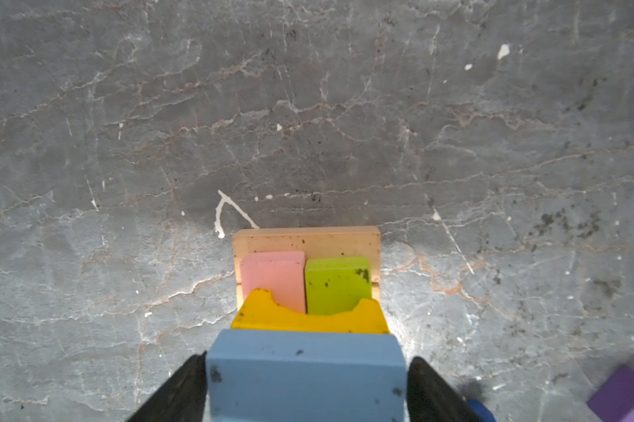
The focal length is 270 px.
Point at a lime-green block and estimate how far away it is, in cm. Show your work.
Location: (338, 282)
Opposite edges: (305, 287), (370, 284)
Size in pixels = sqrt((370 - 305)^2 + (287 - 284)^2) = 65 px
Physical size ≈ 2.9 cm
Distance from the camera = focal length * physical size / size in pixels = 270 * 2.9 / 65 = 12.0 cm
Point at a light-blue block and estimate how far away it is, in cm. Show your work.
Location: (301, 388)
Opposite edges: (208, 383), (404, 392)
Size in pixels = sqrt((404 - 208)^2 + (392 - 383)^2) = 196 px
Physical size ≈ 5.9 cm
Distance from the camera = focal length * physical size / size in pixels = 270 * 5.9 / 196 = 8.1 cm
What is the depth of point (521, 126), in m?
0.13
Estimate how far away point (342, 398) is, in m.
0.08
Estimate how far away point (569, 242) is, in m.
0.14
